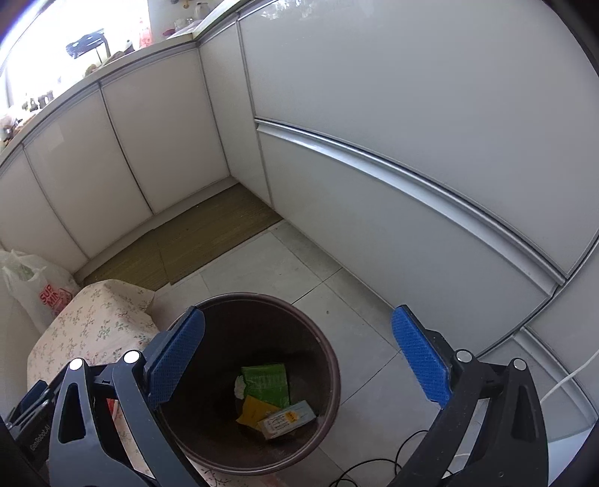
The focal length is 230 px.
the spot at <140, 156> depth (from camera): 70 centimeters
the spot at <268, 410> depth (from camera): 40 centimeters
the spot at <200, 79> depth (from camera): 67 centimeters
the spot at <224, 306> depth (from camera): 32 centimeters
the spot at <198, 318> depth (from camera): 10 centimeters
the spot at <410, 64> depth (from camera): 18 centimeters
